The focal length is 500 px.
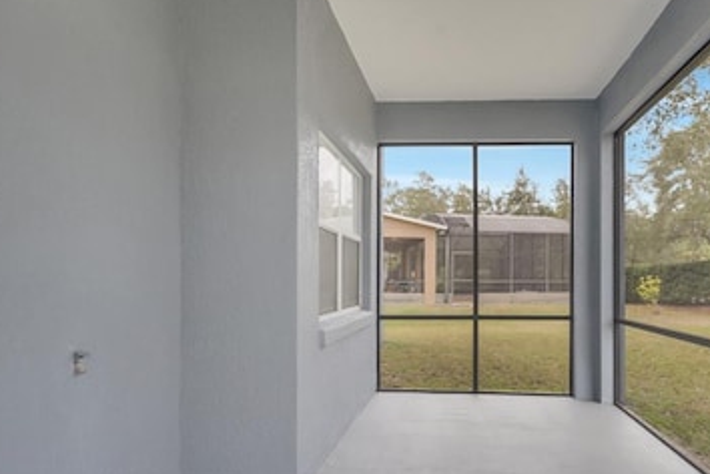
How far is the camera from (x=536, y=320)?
4.79m

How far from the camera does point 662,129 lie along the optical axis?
3.53 metres

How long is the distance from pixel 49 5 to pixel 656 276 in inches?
153

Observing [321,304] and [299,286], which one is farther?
[321,304]

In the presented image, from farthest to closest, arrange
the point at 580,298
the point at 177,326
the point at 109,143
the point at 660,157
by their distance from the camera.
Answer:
the point at 580,298 > the point at 660,157 > the point at 177,326 > the point at 109,143

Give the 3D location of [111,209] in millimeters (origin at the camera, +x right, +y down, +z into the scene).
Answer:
(-985, -99, 2361)

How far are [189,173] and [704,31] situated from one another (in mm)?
2979

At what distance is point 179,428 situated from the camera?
2.79 meters

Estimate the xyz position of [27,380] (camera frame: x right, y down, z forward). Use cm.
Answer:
(-108, 50, 192)

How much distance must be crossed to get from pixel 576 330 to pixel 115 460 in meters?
3.85

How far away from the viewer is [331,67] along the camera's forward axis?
11.5ft

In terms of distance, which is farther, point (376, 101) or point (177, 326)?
point (376, 101)

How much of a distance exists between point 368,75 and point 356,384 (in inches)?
105

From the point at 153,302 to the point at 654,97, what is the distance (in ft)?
12.0

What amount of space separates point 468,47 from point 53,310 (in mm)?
3137

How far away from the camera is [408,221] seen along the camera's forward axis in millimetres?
5322

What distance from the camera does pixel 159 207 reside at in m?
2.70

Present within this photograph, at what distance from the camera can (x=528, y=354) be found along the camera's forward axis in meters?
4.97

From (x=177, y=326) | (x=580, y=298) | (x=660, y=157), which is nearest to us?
(x=177, y=326)

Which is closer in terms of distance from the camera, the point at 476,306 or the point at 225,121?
the point at 225,121

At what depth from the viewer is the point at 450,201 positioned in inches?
207

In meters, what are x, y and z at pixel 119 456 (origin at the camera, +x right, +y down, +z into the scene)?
(-0.98, 0.96, 2.33)

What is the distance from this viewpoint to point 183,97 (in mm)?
2917
